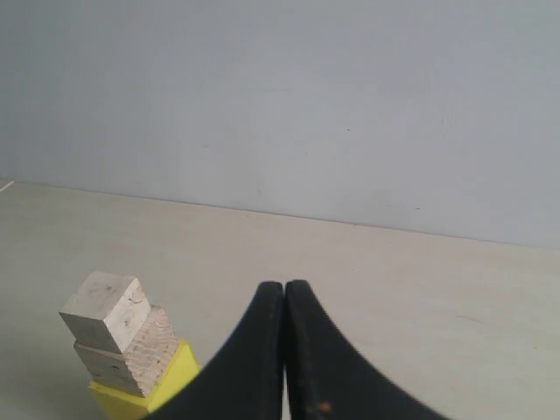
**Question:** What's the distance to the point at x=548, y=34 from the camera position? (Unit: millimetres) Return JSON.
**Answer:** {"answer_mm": 445}

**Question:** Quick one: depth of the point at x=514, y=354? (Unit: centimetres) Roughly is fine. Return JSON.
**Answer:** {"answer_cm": 47}

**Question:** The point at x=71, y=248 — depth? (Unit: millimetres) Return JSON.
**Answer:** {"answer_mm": 734}

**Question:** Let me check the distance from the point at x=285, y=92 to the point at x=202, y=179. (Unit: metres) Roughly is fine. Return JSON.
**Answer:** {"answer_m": 0.25}

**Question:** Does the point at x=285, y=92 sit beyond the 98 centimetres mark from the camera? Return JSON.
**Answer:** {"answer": false}

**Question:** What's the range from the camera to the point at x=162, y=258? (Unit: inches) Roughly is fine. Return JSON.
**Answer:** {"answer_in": 27}

